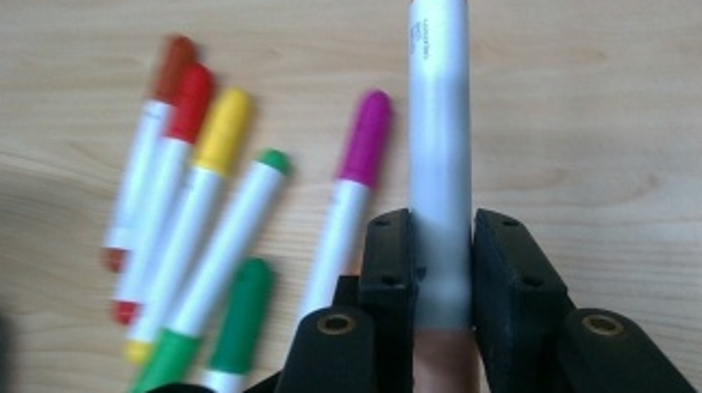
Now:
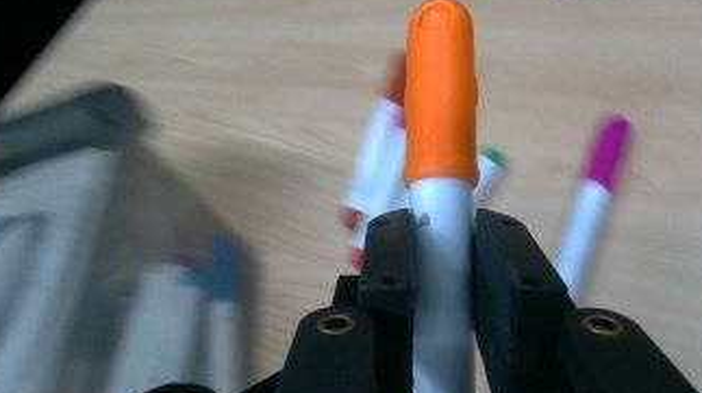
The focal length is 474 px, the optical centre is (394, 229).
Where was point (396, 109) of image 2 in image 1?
[165, 111]
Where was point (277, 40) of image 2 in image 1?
[45, 31]
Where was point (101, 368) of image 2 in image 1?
out of view
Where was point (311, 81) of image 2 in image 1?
[83, 81]
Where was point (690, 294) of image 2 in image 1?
hidden
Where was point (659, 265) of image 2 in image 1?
hidden
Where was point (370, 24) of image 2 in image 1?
[150, 2]
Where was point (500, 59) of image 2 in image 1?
[293, 32]
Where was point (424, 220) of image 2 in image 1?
moved
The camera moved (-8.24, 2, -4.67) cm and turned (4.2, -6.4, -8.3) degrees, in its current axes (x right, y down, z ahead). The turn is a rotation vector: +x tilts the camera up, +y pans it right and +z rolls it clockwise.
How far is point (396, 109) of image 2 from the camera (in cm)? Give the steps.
In image 1: (165, 111)
Lens distortion: small
Without the rotation = (165, 111) rotated by (-4.2, 6.4, 8.3) degrees = (246, 125)
Shift in x = 246 - 396 = -150 px
Pixels from centre = 246 - 394 = -148 px
Depth = (focal length × move right - pixels from centre × move ahead) / shift = (474 × (-8.24) - (-148) × (-4.67)) / (-150) = (-3905.76 - 691.16) / (-150) = -4596.92 / (-150) = 30.6 cm
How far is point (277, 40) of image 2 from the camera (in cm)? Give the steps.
In image 1: (45, 31)
Lens distortion: small
Without the rotation = (45, 31) rotated by (-4.2, 6.4, 8.3) degrees = (155, 42)
Shift in x = 155 - 277 = -122 px
Pixels from centre = 155 - 394 = -239 px
Depth = (focal length × move right - pixels from centre × move ahead) / shift = (474 × (-8.24) - (-239) × (-4.67)) / (-122) = (-3905.76 - 1116.13) / (-122) = -5021.89 / (-122) = 41.2 cm
